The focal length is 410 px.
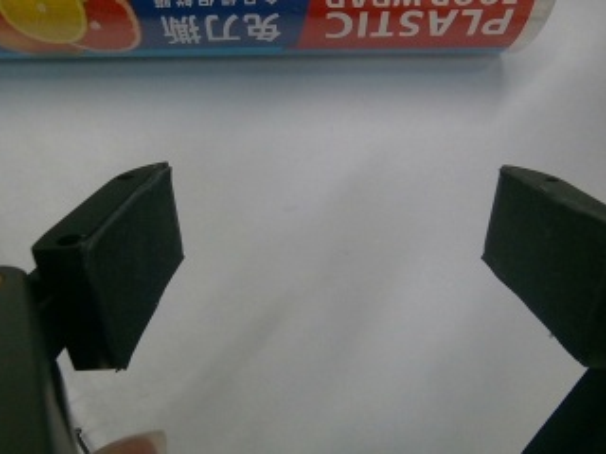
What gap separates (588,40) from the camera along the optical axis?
0.724 feet

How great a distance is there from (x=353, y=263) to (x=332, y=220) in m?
0.021

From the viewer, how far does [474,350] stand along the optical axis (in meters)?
0.162

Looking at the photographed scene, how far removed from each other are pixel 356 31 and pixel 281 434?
6.76 inches

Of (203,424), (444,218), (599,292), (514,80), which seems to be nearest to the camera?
(599,292)

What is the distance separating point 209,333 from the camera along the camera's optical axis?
162mm

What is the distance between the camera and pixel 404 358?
16.0 cm

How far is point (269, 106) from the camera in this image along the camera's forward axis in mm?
201

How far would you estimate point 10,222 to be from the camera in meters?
0.176

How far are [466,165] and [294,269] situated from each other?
0.095m

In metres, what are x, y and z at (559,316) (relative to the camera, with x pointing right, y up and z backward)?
(0.052, -0.018, -0.081)

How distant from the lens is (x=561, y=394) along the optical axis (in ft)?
0.512

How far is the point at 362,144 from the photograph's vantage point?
194mm

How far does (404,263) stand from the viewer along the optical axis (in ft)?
0.571

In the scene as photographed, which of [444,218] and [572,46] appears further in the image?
[572,46]

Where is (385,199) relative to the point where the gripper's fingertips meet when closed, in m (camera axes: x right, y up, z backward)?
(0.030, 0.008, -0.077)

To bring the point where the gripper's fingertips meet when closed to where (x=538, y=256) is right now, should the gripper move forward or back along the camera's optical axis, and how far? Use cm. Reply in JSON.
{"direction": "back", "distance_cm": 2.1}

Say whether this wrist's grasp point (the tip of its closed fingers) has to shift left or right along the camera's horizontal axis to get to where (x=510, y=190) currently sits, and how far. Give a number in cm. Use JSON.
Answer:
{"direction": "right", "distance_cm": 4.2}

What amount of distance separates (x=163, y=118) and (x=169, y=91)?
0.016 meters

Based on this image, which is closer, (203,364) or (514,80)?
(203,364)

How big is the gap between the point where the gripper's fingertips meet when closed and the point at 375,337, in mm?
77

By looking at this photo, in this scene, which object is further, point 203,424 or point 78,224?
point 203,424

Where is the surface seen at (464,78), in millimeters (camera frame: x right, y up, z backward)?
(84, 77, -210)

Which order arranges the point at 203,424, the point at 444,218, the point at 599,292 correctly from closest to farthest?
the point at 599,292 → the point at 203,424 → the point at 444,218

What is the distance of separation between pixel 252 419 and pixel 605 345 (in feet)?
0.387

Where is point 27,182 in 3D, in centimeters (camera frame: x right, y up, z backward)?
(-12.2, 2.0, -18.3)

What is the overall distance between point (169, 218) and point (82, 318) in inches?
1.36
